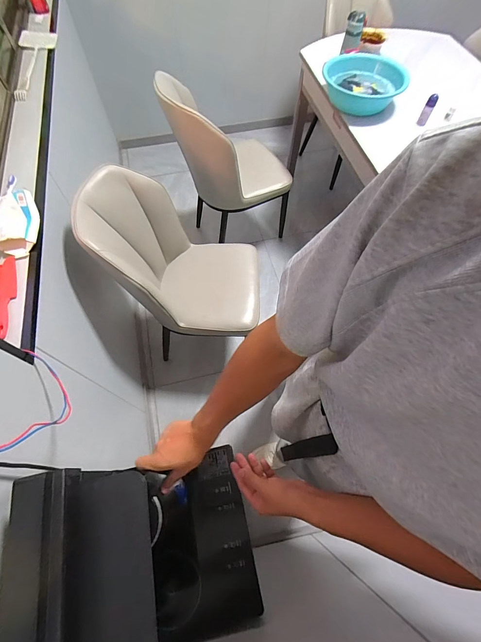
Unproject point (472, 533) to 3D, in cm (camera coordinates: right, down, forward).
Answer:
(19.7, 18.0, 25.1)

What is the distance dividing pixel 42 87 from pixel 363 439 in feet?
5.42

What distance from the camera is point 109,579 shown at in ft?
1.51

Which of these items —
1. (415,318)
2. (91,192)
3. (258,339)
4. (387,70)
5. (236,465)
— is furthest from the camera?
(387,70)

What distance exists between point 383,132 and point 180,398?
1.61m

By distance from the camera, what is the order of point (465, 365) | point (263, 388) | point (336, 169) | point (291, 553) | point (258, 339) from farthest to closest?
point (336, 169) > point (291, 553) > point (263, 388) > point (258, 339) > point (465, 365)

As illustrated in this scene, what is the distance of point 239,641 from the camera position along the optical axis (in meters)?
0.53

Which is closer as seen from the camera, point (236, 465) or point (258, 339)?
point (258, 339)

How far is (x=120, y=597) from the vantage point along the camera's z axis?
17.59 inches

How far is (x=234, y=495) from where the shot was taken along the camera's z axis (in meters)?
0.67

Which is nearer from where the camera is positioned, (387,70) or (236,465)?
(236,465)

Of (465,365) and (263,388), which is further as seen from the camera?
(263,388)

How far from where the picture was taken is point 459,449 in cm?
24.0

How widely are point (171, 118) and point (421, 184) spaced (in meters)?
1.33

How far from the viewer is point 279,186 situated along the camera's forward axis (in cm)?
155.0

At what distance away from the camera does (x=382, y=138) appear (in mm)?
1443

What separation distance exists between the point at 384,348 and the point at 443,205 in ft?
0.39

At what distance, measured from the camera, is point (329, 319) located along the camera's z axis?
31.5 centimetres

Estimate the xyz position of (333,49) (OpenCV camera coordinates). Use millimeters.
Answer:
(586, -1707, 1858)

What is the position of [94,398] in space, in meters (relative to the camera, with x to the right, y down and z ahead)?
(-0.587, 0.311, 1.190)

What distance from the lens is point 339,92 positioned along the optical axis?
1.23 metres

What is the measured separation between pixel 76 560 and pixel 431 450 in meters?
0.54

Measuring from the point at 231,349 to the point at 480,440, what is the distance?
1.39 meters
